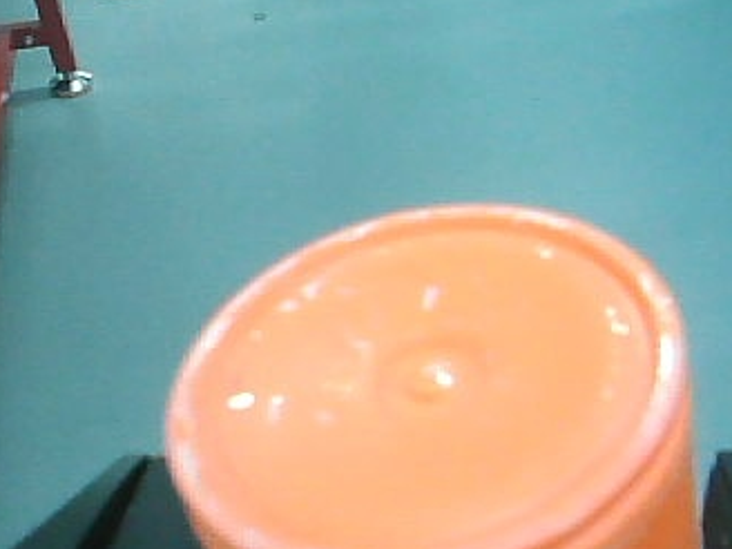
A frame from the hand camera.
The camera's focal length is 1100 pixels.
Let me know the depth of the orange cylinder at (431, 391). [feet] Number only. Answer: 0.3
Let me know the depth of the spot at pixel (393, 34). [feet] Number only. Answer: 7.2
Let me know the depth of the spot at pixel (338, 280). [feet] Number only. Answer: 0.4
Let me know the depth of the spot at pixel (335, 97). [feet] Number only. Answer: 6.7
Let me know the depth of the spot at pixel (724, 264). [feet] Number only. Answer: 5.5
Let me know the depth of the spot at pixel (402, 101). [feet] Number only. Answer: 6.7
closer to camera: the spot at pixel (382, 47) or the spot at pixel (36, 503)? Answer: spot at pixel (36, 503)
